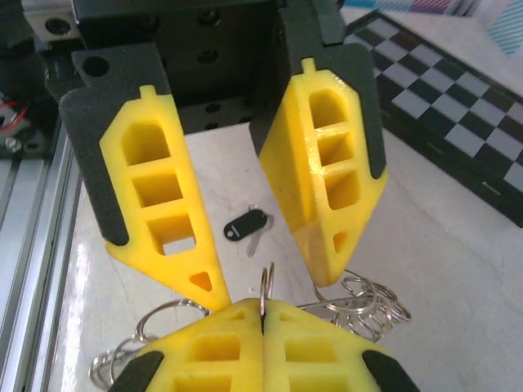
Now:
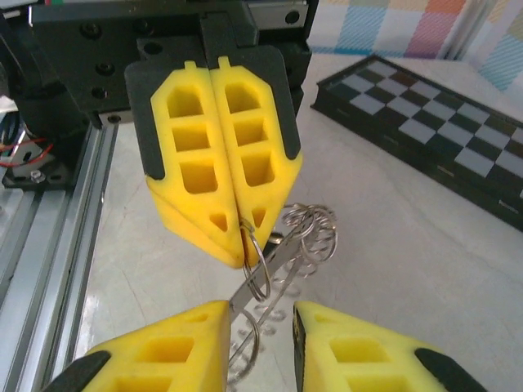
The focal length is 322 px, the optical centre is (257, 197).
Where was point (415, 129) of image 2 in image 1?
[409, 101]
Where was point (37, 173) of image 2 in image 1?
[12, 141]
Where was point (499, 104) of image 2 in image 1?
[503, 71]
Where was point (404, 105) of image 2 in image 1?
[402, 74]
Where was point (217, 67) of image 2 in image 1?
moved
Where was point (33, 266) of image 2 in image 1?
[14, 240]
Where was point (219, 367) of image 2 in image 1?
on the gripper
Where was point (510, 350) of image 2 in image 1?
[468, 327]
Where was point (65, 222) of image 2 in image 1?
[45, 194]
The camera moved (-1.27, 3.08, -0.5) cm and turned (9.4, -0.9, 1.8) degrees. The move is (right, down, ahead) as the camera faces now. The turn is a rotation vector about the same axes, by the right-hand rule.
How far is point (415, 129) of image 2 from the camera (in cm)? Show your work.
Match in image 1: (409, 101)
Lens distortion: small
Corrected for the turn = (409, 101) rotated by (-9.4, 0.9, -1.8) degrees = (408, 151)
Disparity in y = 151 − 129 = 22 px
Pixels from centre = 151 − 197 = -46 px
Depth = (focal length × move down − pixels from centre × move ahead) / disparity = (322 × 3.08 − (-46) × (-0.5)) / 22 = (991.76 − 23) / 22 = 968.76 / 22 = 44.0 cm
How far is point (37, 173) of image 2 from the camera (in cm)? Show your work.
Match in image 1: (12, 141)
Lens distortion: small
Corrected for the turn = (12, 141) rotated by (-9.4, 0.9, -1.8) degrees = (22, 202)
Disparity in y = 202 − 173 = 29 px
Pixels from centre = 202 − 197 = 5 px
Depth = (focal length × move down − pixels from centre × move ahead) / disparity = (322 × 3.08 − 5 × (-0.5)) / 29 = (991.76 − (-2.5)) / 29 = 994.26 / 29 = 34.3 cm
